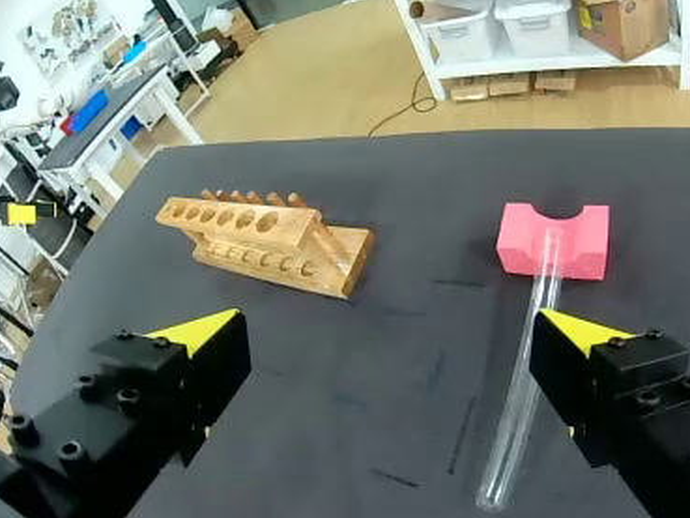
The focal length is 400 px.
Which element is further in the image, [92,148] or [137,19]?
[137,19]

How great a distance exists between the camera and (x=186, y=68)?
3.411 m

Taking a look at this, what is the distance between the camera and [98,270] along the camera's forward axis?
2.081 ft

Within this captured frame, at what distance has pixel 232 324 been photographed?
106mm

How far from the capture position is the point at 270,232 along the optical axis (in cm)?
31.7

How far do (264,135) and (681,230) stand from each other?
2.323 meters

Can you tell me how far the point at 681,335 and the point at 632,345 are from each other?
20.8cm

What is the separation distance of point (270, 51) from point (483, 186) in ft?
11.559

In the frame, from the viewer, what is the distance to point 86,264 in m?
0.674

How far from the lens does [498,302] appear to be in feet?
0.937

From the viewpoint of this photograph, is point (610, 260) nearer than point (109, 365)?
No

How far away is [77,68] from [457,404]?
500.4cm

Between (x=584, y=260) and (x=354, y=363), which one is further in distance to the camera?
(x=354, y=363)

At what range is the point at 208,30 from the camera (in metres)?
3.480

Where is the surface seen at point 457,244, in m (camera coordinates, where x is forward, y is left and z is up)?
(0.331, -0.096, 0.012)

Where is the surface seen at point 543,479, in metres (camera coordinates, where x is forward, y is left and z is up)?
(0.203, -0.116, -0.150)

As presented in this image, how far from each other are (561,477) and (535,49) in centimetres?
153.9

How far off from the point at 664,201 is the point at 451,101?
159.1cm

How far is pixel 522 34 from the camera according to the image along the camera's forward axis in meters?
1.218

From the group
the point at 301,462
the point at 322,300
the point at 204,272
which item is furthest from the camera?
the point at 204,272

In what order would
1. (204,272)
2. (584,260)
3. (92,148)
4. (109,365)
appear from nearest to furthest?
(109,365)
(584,260)
(204,272)
(92,148)

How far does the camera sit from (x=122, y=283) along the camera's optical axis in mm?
564

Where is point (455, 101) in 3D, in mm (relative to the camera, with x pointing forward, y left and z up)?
(1655, -500, 713)
